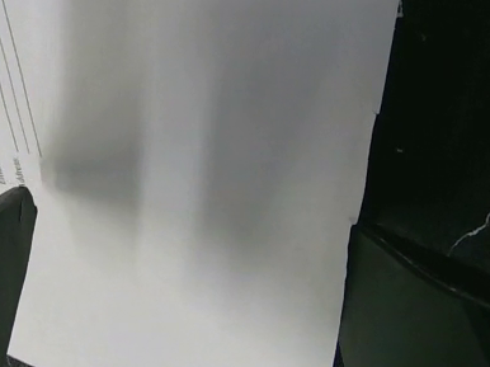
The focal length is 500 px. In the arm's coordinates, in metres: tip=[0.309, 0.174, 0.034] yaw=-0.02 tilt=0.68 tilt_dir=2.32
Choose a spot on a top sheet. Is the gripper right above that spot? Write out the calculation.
Top sheet: at (182, 26)
Going straight down, the gripper lands at: (180, 198)
Gap right in the picture ≈ 0.002 m
Gap up in the picture ≈ 0.054 m
Picture right, in the arm's axes = (cos(yaw), sin(yaw)) = (cos(-0.02), sin(-0.02)) = (1.000, -0.020)
Picture up, in the arm's axes = (-sin(yaw), cos(yaw)) = (0.020, 1.000)
Move = gap right * picture right + gap up * picture up = 0.002 * (1.000, -0.020) + 0.054 * (0.020, 1.000) = (0.003, 0.054) m
Target = tip + move = (0.309, 0.174) + (0.003, 0.054) = (0.312, 0.228) m
Length of the move = sqrt(0.003^2 + 0.054^2) = 0.054 m
Lined up (within 0.02 m)? 0.054 >= 0.02, so no
